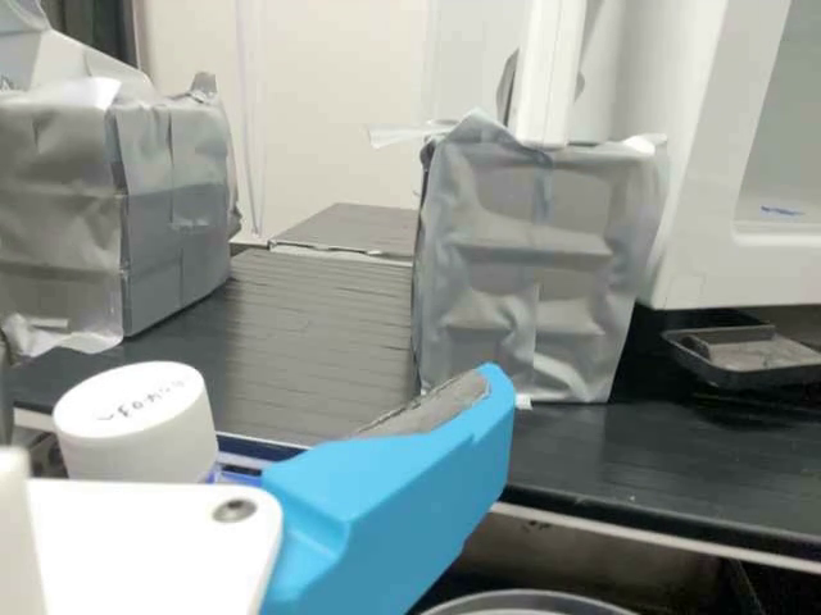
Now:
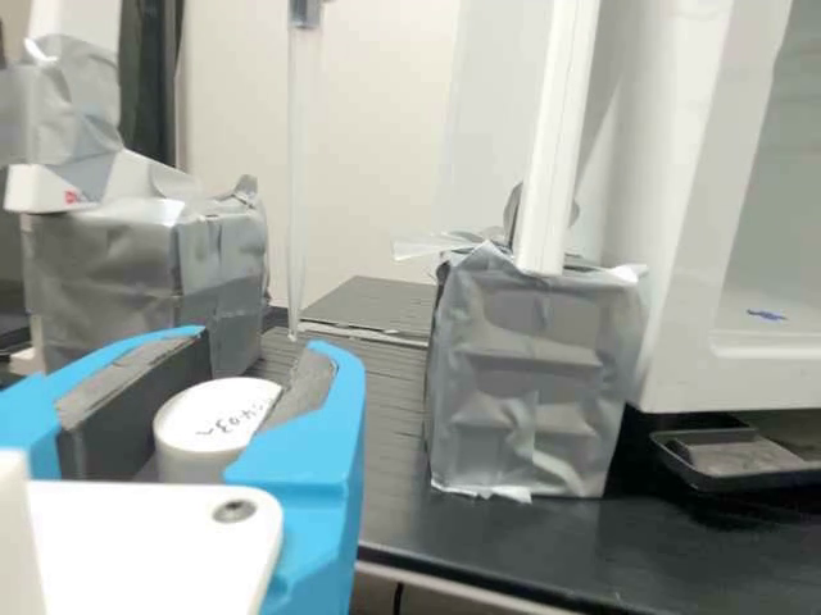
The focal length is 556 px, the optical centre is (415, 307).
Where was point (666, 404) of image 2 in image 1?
[680, 298]
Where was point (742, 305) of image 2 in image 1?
[758, 202]
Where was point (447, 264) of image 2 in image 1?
[431, 144]
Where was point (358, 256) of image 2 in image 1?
[340, 188]
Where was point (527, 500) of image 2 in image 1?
[527, 407]
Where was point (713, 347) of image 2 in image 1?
[734, 234]
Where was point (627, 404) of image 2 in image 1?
[637, 301]
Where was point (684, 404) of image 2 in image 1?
[699, 299]
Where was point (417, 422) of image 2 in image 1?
[405, 336]
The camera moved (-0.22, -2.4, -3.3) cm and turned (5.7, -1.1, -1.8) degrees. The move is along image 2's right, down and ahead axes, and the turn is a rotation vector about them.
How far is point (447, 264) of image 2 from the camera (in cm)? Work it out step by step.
In image 1: (431, 144)
Lens distortion: small
Without the rotation = (431, 144) rotated by (-5.7, 1.1, 1.8) degrees = (445, 203)
Shift in y = 203 − 264 = -61 px
Pixels from centre = 203 − 307 = -104 px
Depth = (focal length × move down − pixels from centre × move ahead) / shift = (556 × (-2.4) − (-104) × (-3.3)) / (-61) = (-1334.4 − 343.2) / (-61) = -1677.6 / (-61) = 27.5 cm
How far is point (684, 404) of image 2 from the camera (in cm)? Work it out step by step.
In image 1: (699, 299)
Lens distortion: small
Without the rotation = (699, 299) rotated by (-5.7, 1.1, 1.8) degrees = (713, 364)
Shift in y = 364 − 404 = -40 px
Pixels from centre = 364 − 307 = 57 px
Depth = (focal length × move down − pixels from centre × move ahead) / shift = (556 × (-2.4) − 57 × (-3.3)) / (-40) = (-1334.4 − (-188.1)) / (-40) = -1146.3 / (-40) = 28.7 cm
